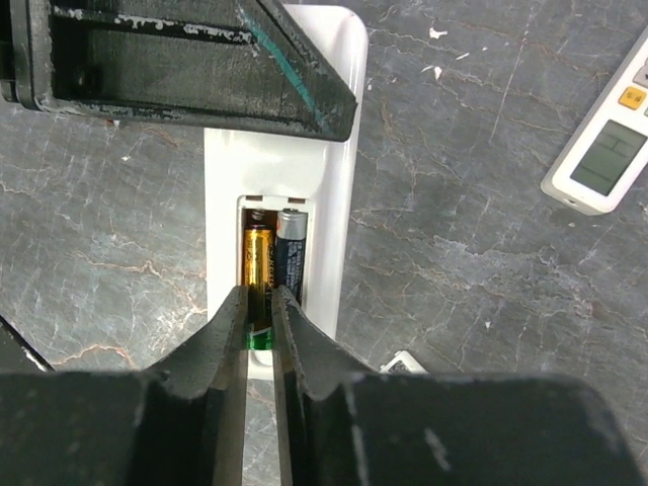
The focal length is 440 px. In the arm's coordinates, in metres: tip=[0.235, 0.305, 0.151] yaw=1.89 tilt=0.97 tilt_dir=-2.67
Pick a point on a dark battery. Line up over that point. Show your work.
Dark battery: pixel (290, 252)
Spot straight below the gripper: (260, 293)
Gap right in the image ≈ 0.011 m
Gap up in the image ≈ 0.013 m
Image right, in the arm's axes = (cos(yaw), sin(yaw)) = (cos(1.89), sin(1.89)) = (-0.314, 0.949)
Image up, in the arm's axes = (-sin(yaw), cos(yaw)) = (-0.949, -0.314)
Move = gap right · image right + gap up · image up = 0.011 · (-0.314, 0.949) + 0.013 · (-0.949, -0.314) = (-0.016, 0.006) m
Goal = tip + move = (0.235, 0.305) + (-0.016, 0.006) = (0.219, 0.311) m
Length of the move = √((-0.016)² + 0.006²) = 0.017 m
Lined up before moving (within 0.02 m)? 0.017 < 0.02, so yes
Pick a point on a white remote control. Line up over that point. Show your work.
White remote control: pixel (644, 100)
Spot straight below the gripper: (260, 293)
Gap right in the image ≈ 0.183 m
Gap up in the image ≈ 0.098 m
Image right, in the arm's axes = (cos(yaw), sin(yaw)) = (cos(1.89), sin(1.89)) = (-0.314, 0.949)
Image up, in the arm's axes = (-sin(yaw), cos(yaw)) = (-0.949, -0.314)
Move = gap right · image right + gap up · image up = 0.183 · (-0.314, 0.949) + 0.098 · (-0.949, -0.314) = (-0.150, 0.143) m
Goal = tip + move = (0.235, 0.305) + (-0.150, 0.143) = (0.085, 0.448) m
Length of the move = √((-0.150)² + 0.143²) = 0.207 m
Lined up before moving (within 0.02 m)? 0.207 ≥ 0.02, so no
